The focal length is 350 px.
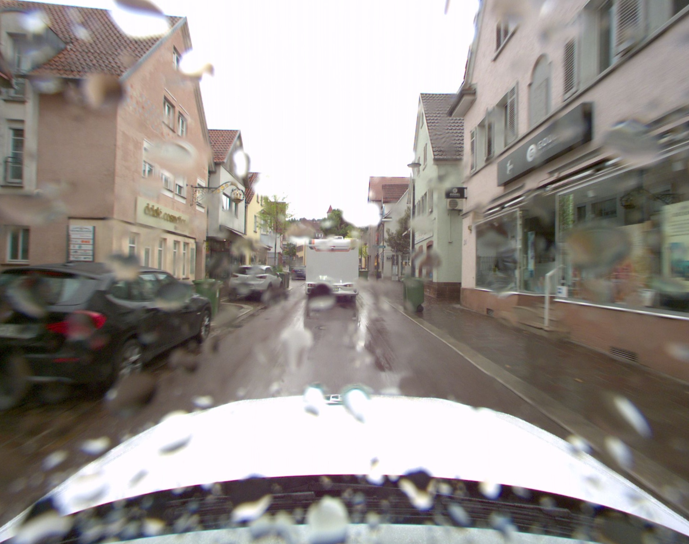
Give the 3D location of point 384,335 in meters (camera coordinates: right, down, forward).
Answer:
(0.83, 1.36, 7.69)

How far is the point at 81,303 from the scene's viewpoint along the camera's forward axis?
3790 mm

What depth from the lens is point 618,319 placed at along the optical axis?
5.59m

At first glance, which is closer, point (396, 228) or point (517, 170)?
point (517, 170)

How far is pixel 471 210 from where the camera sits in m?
12.1

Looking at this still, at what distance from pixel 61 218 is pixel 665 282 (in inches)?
617

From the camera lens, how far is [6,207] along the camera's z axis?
36.8 ft

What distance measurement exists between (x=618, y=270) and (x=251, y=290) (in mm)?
11868

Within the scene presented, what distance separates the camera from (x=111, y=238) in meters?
11.7

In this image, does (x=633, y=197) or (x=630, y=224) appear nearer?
(x=630, y=224)

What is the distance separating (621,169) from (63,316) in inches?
306

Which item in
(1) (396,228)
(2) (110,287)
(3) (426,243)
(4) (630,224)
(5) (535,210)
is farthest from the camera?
(1) (396,228)

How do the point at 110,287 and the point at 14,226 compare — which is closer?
the point at 110,287

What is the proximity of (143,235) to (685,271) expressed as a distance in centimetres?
1550

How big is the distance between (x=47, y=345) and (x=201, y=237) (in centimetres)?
1768

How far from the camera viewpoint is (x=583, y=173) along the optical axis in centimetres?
643

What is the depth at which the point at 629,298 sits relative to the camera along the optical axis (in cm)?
573

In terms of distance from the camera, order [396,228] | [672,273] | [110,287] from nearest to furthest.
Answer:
[110,287], [672,273], [396,228]

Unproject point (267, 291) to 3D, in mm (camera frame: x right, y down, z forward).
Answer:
(-3264, 782, 14557)

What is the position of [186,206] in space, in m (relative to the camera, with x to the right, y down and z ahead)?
(-8.33, -3.40, 17.92)

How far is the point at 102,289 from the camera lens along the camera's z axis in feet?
12.9

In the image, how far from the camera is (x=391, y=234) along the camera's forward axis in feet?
107

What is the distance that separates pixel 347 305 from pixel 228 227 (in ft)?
41.5
